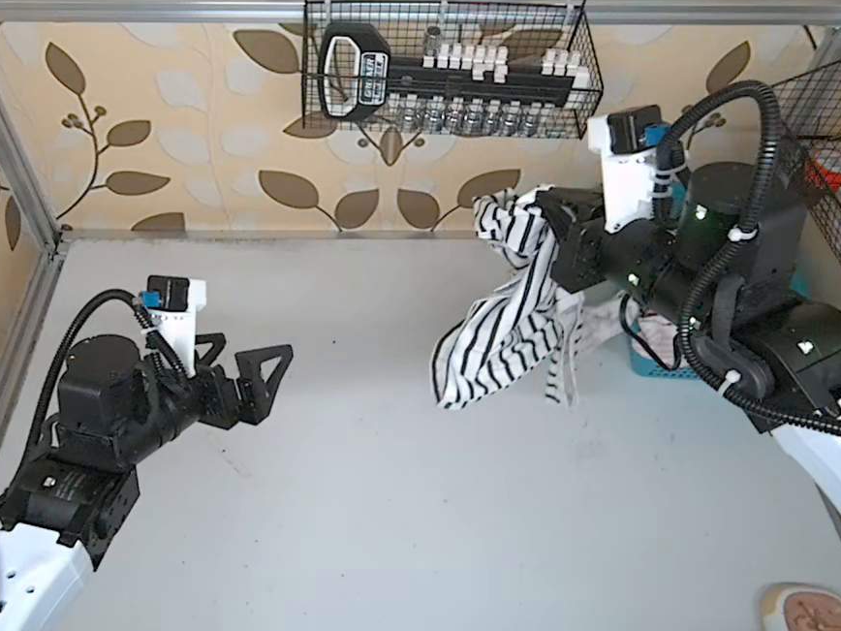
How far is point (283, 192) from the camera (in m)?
1.197
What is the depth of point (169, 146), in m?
1.128
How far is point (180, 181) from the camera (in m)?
1.179
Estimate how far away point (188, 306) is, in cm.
64.8
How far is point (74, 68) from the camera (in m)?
1.021
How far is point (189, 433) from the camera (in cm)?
65.9
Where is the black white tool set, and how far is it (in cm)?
(449, 86), 85.0 cm
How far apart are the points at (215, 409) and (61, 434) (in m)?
0.140
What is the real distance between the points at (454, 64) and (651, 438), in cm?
56.8
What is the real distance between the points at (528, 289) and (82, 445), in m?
0.416
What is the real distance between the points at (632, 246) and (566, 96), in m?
0.379
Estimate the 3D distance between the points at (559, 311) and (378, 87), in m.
0.348
